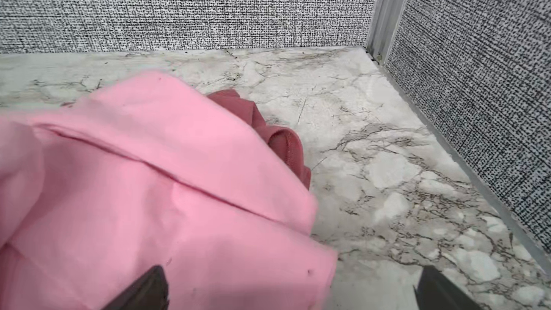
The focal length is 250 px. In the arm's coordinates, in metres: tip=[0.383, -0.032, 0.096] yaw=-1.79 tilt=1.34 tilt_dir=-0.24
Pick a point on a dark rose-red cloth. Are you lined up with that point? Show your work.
Dark rose-red cloth: pixel (281, 137)
Where the gripper would land if it went straight down: (288, 308)
Offset right in the picture ≈ -0.006 m
Offset up in the picture ≈ 0.103 m
Picture right, in the arm's axes = (cos(yaw), sin(yaw)) = (cos(-1.79), sin(-1.79)) = (-0.217, -0.976)
Picture up, in the arm's axes = (-sin(yaw), cos(yaw)) = (0.976, -0.217)
Move = offset right · picture right + offset up · picture up = -0.006 · (-0.217, -0.976) + 0.103 · (0.976, -0.217) = (0.102, -0.016) m
Goal = tip + move = (0.383, -0.032) + (0.102, -0.016) = (0.485, -0.048) m
Length of the move = √(0.102² + (-0.016)²) = 0.103 m
Lined up (within 0.02 m)? 0.103 ≥ 0.02, so no
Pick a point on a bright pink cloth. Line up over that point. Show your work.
Bright pink cloth: pixel (119, 183)
Where the gripper would land if it went straight down: (288, 308)
Offset right in the picture ≈ -0.086 m
Offset up in the picture ≈ 0.044 m
Picture right, in the arm's axes = (cos(yaw), sin(yaw)) = (cos(-1.79), sin(-1.79)) = (-0.217, -0.976)
Picture up, in the arm's axes = (-sin(yaw), cos(yaw)) = (0.976, -0.217)
Move = offset right · picture right + offset up · picture up = -0.086 · (-0.217, -0.976) + 0.044 · (0.976, -0.217) = (0.062, 0.074) m
Goal = tip + move = (0.383, -0.032) + (0.062, 0.074) = (0.445, 0.042) m
Length of the move = √(0.062² + 0.074²) = 0.097 m
Lined up already (within 0.02 m)? 0.097 ≥ 0.02, so no
